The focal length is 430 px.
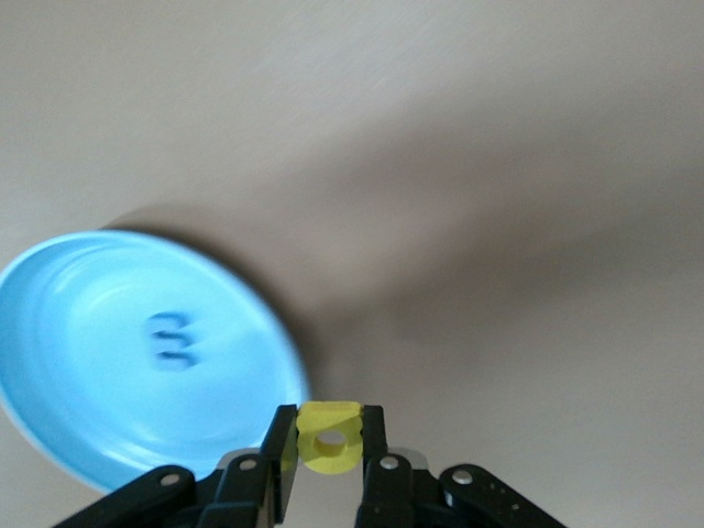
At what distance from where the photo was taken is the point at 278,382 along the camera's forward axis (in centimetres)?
24.8

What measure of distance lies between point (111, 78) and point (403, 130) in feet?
0.481

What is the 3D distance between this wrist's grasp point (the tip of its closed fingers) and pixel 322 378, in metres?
0.096

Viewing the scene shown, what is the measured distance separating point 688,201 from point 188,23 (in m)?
0.248

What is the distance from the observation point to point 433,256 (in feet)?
0.733

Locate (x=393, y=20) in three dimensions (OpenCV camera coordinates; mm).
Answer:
(17, -109, 186)

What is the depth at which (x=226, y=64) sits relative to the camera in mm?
201

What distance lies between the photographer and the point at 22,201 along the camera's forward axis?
24.1cm

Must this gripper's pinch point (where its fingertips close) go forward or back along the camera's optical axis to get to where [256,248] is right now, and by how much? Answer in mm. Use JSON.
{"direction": "forward", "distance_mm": 69}

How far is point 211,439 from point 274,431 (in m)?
0.167

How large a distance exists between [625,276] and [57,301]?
0.322m

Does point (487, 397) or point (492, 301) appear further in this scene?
point (487, 397)

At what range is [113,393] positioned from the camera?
0.279 meters

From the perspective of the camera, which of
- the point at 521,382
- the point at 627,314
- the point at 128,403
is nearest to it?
the point at 627,314

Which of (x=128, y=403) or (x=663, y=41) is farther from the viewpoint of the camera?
(x=128, y=403)

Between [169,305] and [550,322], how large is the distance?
21.5cm

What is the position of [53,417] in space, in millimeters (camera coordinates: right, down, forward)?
(-199, 98, 279)

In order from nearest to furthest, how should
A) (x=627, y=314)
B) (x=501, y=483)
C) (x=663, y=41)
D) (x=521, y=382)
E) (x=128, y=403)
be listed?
1. (x=501, y=483)
2. (x=663, y=41)
3. (x=627, y=314)
4. (x=521, y=382)
5. (x=128, y=403)

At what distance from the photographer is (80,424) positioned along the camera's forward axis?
28.4 cm

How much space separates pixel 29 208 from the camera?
242 mm

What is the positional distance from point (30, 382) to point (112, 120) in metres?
0.179

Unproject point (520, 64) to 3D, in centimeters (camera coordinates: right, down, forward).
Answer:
(7.3, -9.0, 18.6)

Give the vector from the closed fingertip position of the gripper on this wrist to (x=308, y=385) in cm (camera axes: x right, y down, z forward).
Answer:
(-1.9, 1.0, 9.8)

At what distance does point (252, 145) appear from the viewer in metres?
0.214

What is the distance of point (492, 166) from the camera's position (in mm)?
203

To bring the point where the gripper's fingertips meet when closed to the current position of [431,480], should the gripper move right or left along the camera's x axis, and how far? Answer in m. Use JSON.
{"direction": "right", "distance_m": 0.031}

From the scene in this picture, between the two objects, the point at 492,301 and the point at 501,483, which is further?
the point at 492,301
